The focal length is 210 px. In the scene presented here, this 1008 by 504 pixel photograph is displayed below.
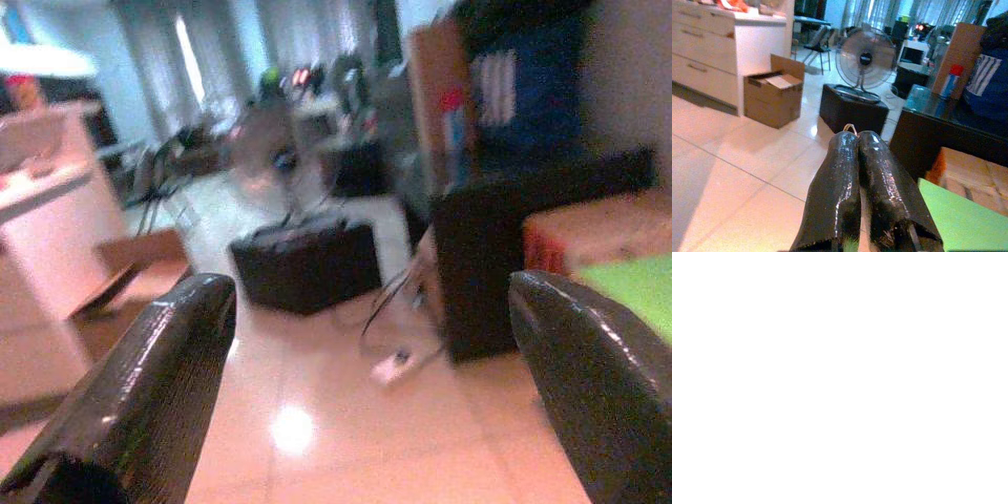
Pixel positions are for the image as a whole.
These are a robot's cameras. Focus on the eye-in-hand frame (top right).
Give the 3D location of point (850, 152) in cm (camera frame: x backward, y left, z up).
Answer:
(-7.6, -0.4, -1.0)

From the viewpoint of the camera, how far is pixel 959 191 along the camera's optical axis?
65.8 centimetres

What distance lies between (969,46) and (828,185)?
1.225 metres

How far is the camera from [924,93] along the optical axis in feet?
3.713

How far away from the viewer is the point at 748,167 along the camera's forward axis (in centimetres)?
115.3

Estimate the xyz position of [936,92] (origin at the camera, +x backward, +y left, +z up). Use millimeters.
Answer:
(-1174, -532, 180)

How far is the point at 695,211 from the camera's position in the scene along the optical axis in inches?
35.27

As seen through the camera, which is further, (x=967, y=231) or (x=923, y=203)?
(x=967, y=231)

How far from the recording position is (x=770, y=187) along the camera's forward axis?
3.493ft

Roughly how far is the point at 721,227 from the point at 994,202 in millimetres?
994

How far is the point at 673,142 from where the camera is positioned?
4.006 ft

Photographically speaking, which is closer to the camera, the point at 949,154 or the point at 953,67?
the point at 949,154

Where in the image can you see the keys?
(850,127)

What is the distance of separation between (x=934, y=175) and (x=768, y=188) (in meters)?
0.776

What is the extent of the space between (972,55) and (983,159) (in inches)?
20.34

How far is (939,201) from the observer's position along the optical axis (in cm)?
52.9

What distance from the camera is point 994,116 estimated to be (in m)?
0.969

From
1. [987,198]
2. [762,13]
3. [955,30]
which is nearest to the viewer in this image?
[987,198]
